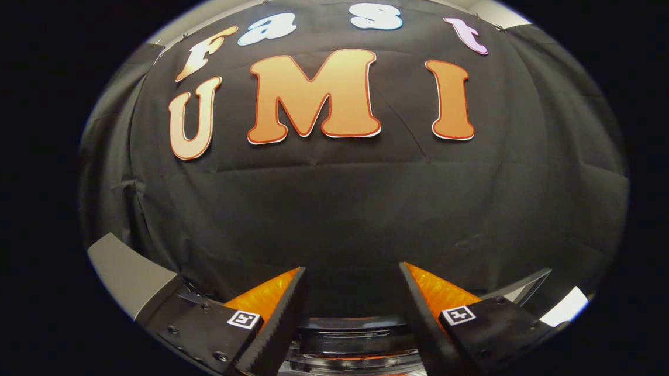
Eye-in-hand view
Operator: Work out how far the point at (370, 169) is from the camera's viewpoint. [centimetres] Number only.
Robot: 50.0
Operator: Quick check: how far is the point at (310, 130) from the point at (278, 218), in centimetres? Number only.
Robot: 31.2
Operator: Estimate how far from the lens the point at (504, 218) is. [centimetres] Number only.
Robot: 51.9
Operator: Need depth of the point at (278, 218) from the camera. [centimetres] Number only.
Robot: 55.2
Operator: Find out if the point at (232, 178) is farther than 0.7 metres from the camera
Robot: Nope.
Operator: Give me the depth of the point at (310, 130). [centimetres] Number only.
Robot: 47.3
